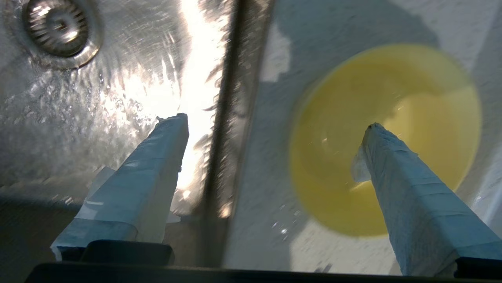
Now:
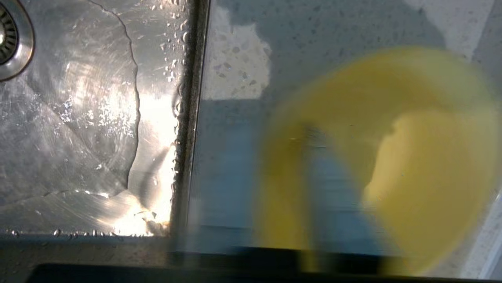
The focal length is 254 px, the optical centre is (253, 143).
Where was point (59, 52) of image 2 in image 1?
[121, 49]
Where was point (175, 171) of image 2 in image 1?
[210, 157]
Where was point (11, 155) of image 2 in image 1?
[73, 133]
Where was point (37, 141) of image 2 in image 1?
[95, 122]
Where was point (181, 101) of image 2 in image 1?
[220, 96]
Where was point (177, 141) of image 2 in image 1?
[213, 131]
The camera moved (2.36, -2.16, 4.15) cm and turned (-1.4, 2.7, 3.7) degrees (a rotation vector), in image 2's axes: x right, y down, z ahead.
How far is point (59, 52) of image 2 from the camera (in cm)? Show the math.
In image 1: (121, 49)
Lens distortion: small
Corrected for the turn = (121, 49) rotated by (1.4, -2.7, -3.7) degrees = (98, 49)
Disparity in x = 98 - 59 = 39 px
Pixels from centre = 98 - 253 = -155 px
Depth = (focal length × move right - pixels from centre × move ahead) / disparity = (254 × 2.36 - (-155) × 4.15) / 39 = (599.44 - (-643.25)) / 39 = 1242.69 / 39 = 31.9 cm
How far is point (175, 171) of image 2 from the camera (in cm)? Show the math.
In image 1: (210, 157)
Lens distortion: small
Corrected for the turn = (210, 157) rotated by (1.4, -2.7, -3.7) degrees = (198, 154)
Disparity in x = 198 - 175 = 23 px
Pixels from centre = 198 - 253 = -55 px
Depth = (focal length × move right - pixels from centre × move ahead) / disparity = (254 × 2.36 - (-55) × 4.15) / 23 = (599.44 - (-228.25)) / 23 = 827.69 / 23 = 36.0 cm
